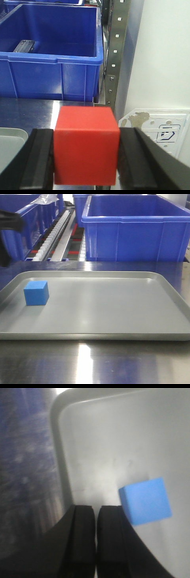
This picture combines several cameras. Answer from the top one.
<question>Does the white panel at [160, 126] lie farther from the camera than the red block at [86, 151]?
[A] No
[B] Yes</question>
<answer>[B] Yes</answer>
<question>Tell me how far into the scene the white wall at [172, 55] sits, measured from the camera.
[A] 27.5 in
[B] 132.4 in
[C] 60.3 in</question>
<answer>[A] 27.5 in</answer>
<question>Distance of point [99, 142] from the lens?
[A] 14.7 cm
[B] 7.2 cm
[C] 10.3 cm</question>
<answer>[C] 10.3 cm</answer>
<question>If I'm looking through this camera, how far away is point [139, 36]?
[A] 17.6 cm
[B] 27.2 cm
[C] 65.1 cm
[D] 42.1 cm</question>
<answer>[C] 65.1 cm</answer>
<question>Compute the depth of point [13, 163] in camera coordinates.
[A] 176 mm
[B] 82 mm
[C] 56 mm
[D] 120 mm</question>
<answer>[B] 82 mm</answer>
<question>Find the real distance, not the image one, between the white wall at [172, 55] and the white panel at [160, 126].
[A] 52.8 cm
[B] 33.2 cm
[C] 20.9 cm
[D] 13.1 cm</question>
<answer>[B] 33.2 cm</answer>
